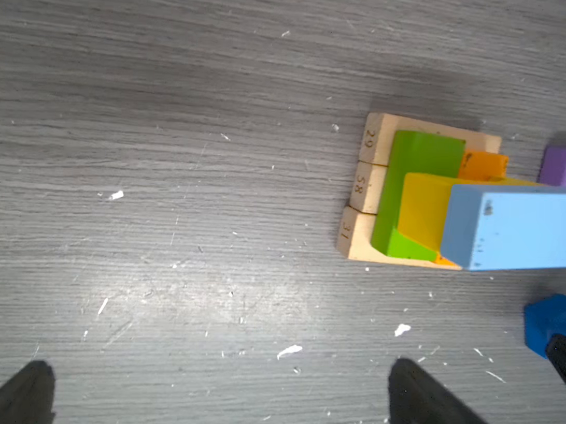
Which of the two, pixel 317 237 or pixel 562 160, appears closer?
pixel 317 237

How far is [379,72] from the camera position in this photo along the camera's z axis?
0.197 meters

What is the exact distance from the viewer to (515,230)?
0.152m

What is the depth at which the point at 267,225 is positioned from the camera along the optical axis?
0.644 ft

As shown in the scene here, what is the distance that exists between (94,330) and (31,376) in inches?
4.48

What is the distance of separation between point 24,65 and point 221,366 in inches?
7.17

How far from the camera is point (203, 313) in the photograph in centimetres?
19.6

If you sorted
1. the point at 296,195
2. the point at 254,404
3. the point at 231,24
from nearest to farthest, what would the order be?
1. the point at 231,24
2. the point at 296,195
3. the point at 254,404

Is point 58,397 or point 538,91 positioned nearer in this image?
point 58,397

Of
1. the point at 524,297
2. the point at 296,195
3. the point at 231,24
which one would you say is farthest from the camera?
the point at 524,297

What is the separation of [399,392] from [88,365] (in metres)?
0.163

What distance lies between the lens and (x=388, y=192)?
0.194 meters

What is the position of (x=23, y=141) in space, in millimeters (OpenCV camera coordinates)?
(-121, -31, 141)

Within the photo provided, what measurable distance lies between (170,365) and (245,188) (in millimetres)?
105

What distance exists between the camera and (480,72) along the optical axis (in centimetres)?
22.0

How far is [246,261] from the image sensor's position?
0.647 ft

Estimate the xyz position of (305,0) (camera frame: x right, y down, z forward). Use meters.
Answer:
(0.010, -0.100, 0.173)

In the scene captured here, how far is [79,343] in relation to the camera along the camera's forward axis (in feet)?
0.573

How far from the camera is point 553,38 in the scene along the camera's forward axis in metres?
0.232

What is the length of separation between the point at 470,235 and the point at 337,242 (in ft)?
0.249

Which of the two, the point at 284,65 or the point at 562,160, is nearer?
the point at 284,65

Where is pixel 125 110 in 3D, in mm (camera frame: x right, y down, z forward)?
(-76, -46, 154)

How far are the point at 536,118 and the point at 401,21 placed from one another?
10.9 centimetres
